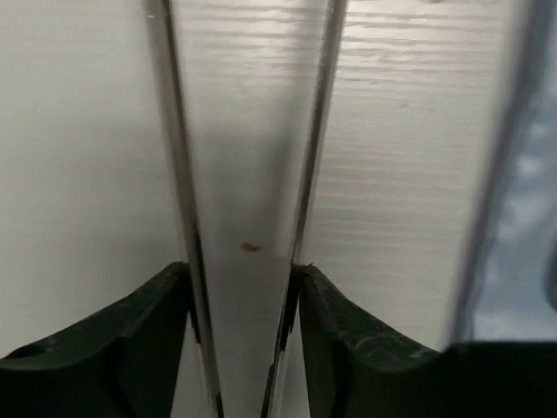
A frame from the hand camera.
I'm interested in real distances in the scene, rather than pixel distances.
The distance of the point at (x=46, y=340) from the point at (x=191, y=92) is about 91mm.
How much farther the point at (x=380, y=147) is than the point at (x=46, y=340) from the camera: 70mm.
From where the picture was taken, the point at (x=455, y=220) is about 156mm away.
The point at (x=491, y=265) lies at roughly 153mm from the camera.
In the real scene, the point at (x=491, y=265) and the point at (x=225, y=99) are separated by 108mm, point to point.
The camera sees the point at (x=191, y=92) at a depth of 143mm.
